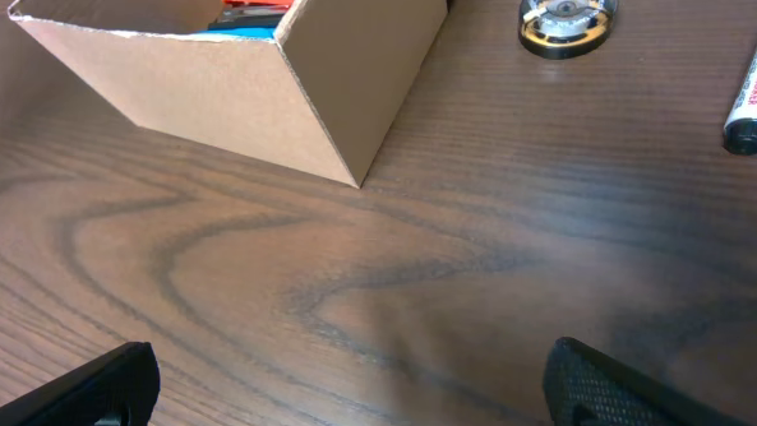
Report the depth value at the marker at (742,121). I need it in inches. Its depth is about 6.5 inches.
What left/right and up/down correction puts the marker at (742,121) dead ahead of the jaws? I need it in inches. You'd go 6.2 inches right and 1.5 inches up.
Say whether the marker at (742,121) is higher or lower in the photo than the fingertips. In the photo, the marker at (742,121) appears higher than the fingertips.
